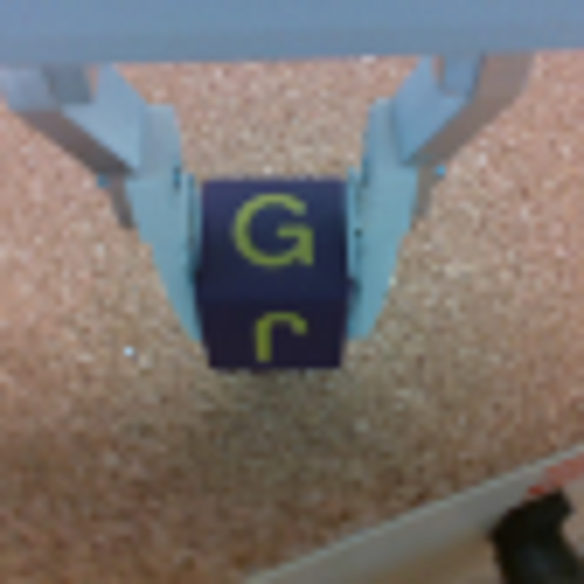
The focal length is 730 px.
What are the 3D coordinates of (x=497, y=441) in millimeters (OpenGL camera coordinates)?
(61, -46, -225)

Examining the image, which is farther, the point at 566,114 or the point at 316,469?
the point at 566,114

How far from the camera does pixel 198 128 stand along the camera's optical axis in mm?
299

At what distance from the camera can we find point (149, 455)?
0.714 feet

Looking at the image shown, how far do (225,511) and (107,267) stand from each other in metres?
0.097

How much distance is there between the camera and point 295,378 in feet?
0.769

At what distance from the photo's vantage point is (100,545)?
0.663 ft

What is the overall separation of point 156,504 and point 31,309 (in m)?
0.082

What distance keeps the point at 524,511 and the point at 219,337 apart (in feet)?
0.481

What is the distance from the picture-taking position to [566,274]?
0.262 meters

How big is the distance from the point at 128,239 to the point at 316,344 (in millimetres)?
111

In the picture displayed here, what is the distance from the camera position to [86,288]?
0.824ft

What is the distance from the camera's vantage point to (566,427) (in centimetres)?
22.9

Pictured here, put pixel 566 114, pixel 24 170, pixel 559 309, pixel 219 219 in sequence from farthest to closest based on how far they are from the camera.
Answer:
1. pixel 566 114
2. pixel 24 170
3. pixel 559 309
4. pixel 219 219

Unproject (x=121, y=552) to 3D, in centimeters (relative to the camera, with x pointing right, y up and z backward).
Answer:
(-4.8, -7.1, -20.1)

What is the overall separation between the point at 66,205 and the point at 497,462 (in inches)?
6.92

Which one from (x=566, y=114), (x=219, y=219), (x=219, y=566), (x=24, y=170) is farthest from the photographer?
(x=566, y=114)

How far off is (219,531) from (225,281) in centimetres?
8.3

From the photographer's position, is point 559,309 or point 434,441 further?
point 559,309

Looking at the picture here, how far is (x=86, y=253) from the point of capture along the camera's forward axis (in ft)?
0.852

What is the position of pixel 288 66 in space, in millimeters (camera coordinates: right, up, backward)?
(-5, 100, -324)

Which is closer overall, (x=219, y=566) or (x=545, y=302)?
(x=219, y=566)

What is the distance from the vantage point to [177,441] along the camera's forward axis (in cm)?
22.1
